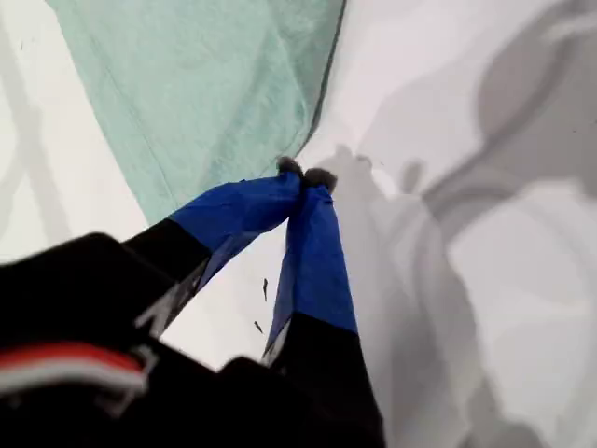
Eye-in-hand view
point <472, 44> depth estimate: 0.169m
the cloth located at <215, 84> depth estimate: 0.240m
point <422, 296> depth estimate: 0.185m
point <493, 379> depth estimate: 0.171m
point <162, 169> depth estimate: 0.270m
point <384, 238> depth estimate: 0.193m
